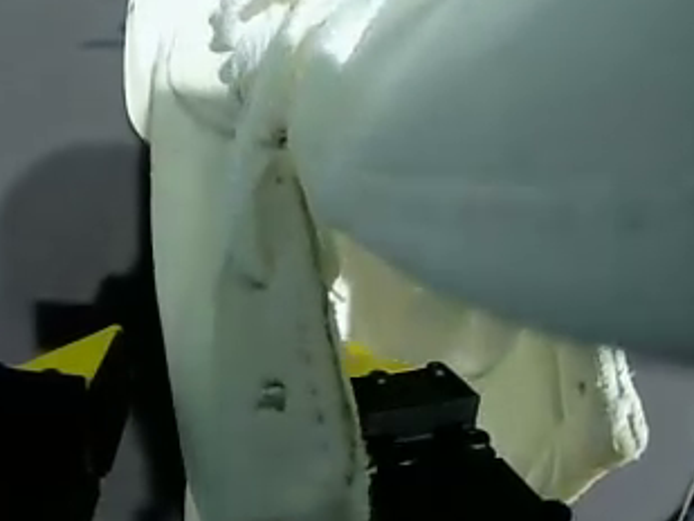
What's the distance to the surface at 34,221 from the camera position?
13.2 cm.
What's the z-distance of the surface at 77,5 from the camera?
12.6 cm.
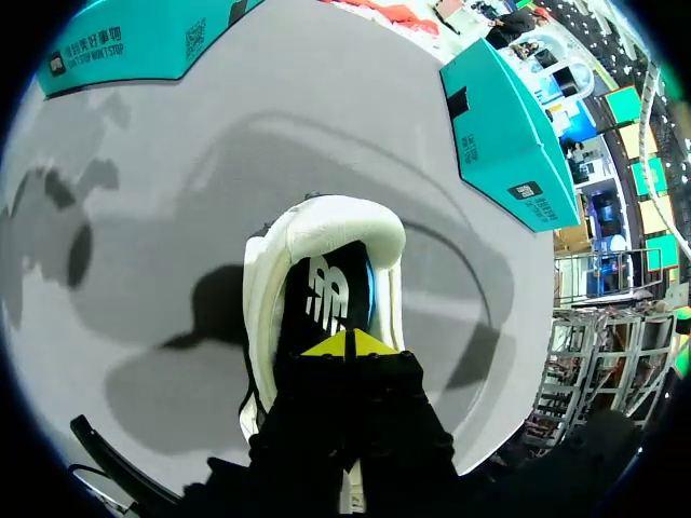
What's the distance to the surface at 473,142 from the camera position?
28.5 cm.
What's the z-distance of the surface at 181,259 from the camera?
14.7 cm.
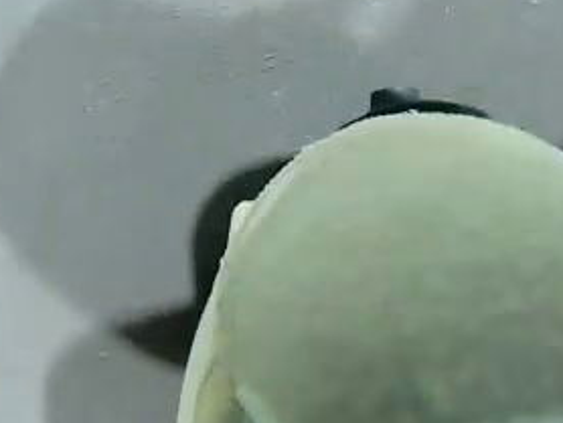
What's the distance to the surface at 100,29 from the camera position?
14.3 cm.
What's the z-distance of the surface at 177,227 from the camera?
13.9 cm.
